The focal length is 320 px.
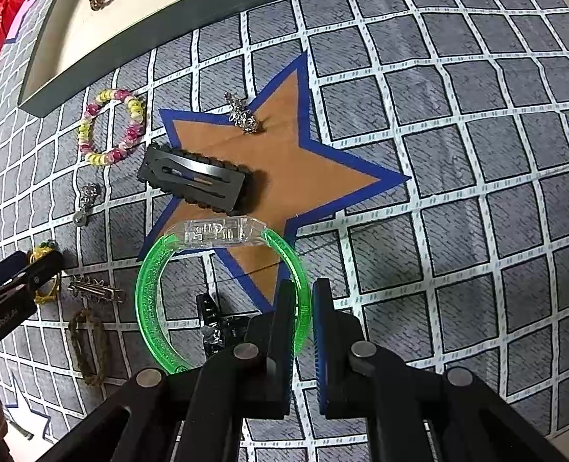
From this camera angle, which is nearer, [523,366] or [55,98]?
[523,366]

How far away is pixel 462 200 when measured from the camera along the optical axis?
0.147 m

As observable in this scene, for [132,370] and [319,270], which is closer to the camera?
[319,270]

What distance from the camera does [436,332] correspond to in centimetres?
14.5

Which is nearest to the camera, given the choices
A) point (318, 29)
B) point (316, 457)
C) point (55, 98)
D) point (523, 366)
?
point (523, 366)

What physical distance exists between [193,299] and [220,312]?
0.019 metres

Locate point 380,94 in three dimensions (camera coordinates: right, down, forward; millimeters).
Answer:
(54, -78, 161)

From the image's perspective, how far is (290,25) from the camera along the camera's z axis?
0.179 meters

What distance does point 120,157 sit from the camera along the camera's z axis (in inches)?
7.93

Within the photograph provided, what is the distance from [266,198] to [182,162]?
0.061 meters

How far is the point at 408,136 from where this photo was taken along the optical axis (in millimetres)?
158

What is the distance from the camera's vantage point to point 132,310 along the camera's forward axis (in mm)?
189

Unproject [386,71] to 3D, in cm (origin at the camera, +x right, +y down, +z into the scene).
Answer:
(6.1, -9.5, 16.3)

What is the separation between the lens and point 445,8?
15.5 cm

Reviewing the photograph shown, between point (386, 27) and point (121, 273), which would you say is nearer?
point (386, 27)

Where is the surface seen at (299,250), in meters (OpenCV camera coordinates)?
(0.008, 0.011, 0.166)

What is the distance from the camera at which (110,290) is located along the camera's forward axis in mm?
191

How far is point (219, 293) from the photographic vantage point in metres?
0.176

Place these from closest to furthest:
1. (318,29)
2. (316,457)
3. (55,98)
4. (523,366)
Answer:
(523,366) < (316,457) < (318,29) < (55,98)

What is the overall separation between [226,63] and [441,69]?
5.53 inches

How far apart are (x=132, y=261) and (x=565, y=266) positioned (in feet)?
0.889

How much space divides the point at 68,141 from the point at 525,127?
348 millimetres

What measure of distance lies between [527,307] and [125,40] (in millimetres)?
325
